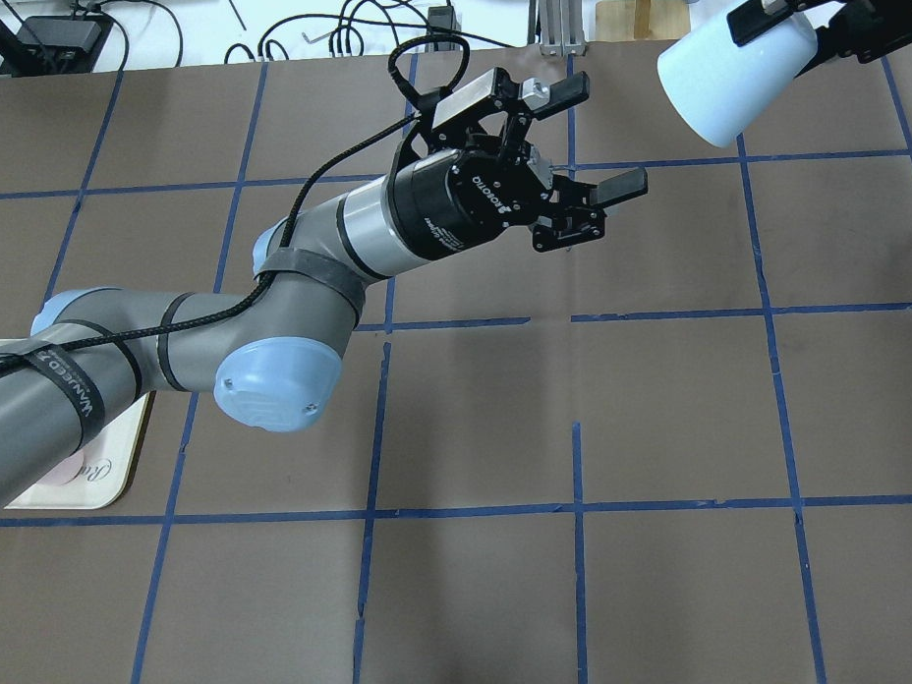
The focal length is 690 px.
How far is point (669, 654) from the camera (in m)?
0.715
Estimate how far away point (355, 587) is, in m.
0.761
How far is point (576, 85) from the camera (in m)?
0.427
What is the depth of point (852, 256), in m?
0.902
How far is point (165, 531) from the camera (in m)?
0.800
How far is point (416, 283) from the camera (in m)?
0.915
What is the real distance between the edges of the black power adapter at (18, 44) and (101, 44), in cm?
13.0
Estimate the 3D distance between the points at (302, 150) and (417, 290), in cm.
31.3
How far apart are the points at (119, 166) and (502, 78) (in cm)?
87.6
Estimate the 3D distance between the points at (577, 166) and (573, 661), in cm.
64.2
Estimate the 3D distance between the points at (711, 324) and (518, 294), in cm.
25.2
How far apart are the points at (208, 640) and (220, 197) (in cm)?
59.4
